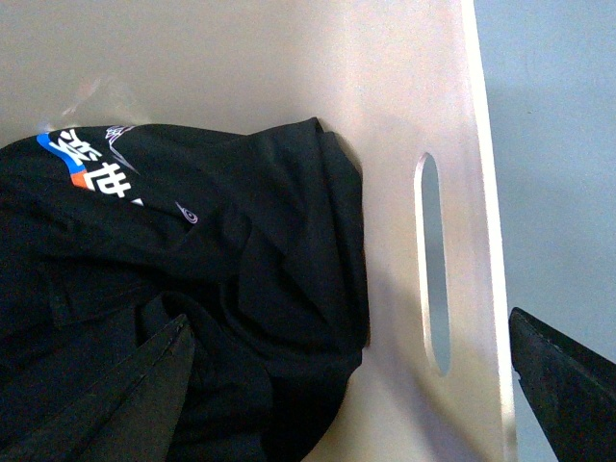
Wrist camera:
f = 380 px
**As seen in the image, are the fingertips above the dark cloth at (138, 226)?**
No.

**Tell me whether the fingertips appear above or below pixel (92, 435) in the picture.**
Above.

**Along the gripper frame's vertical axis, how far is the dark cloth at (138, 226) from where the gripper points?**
5.8 cm down.

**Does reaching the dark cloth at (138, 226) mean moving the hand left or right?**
Left.

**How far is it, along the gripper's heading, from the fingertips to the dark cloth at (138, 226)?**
15.8 cm.

